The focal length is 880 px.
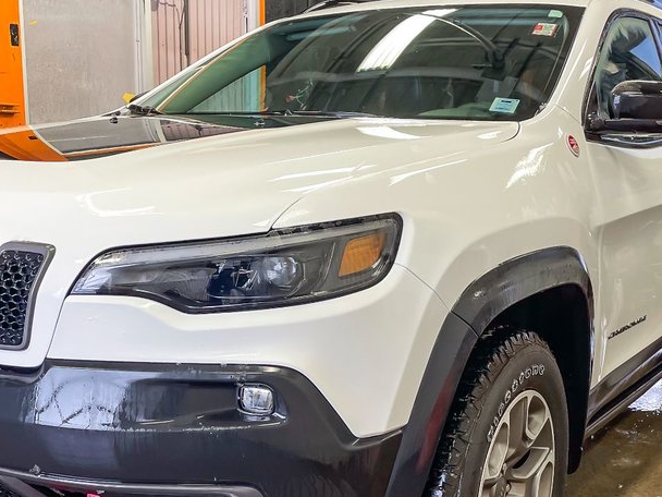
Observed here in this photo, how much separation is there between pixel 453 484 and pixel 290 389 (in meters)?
0.47

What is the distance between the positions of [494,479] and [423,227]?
23.7 inches

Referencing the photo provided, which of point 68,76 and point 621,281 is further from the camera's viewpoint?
point 68,76

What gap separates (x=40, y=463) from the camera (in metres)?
1.36

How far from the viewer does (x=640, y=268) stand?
8.17 feet

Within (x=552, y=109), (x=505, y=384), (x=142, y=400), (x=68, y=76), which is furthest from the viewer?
(x=68, y=76)

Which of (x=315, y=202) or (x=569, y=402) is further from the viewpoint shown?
(x=569, y=402)

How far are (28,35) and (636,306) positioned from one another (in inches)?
131

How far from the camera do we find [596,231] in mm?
2163

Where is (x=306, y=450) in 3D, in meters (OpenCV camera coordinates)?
(-0.04, 0.31, 1.34)

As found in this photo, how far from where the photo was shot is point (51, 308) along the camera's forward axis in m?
1.38

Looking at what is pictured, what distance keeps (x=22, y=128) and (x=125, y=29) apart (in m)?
2.99

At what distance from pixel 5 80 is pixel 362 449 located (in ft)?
11.5

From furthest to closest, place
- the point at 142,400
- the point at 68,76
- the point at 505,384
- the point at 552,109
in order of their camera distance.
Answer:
the point at 68,76, the point at 552,109, the point at 505,384, the point at 142,400

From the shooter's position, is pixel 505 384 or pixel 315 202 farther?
pixel 505 384

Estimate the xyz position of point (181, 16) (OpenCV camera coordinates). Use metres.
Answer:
(-0.94, -1.45, 5.57)

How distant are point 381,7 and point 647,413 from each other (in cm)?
208

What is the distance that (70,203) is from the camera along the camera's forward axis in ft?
4.73

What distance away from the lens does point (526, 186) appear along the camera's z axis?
6.17 feet

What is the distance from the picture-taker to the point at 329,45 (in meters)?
2.82

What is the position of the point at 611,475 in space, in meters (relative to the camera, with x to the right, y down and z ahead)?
(0.96, 0.78, 3.05)

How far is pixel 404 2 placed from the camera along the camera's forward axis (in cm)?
297

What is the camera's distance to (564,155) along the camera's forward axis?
6.87 feet
